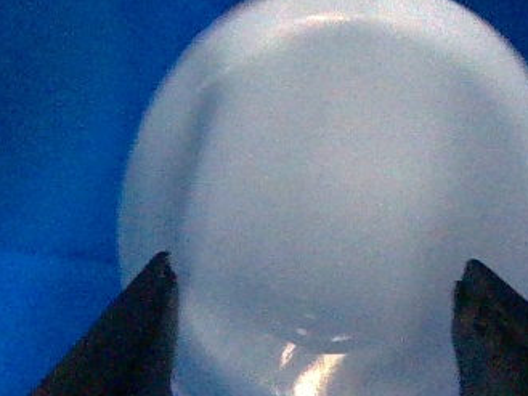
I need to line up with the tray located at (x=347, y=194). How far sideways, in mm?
Right by 29 mm.
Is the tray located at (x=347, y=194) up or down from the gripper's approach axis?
Down.
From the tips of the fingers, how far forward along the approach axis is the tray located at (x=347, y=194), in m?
0.153 m.
